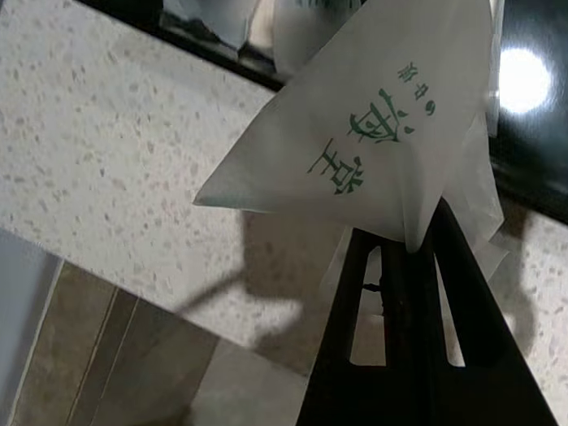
Quick one: depth of the surface at (66, 370), in millimetres? Reply in plain English. Depth: 586 mm.
Can you tell how far the counter near (107, 149) is from the camera, in millimetres? Reply in plain English. Approximately 246 mm.
Need the farther of the surface at (313, 258) and the surface at (523, 32) from the camera. Reply in plain English. That's the surface at (313, 258).
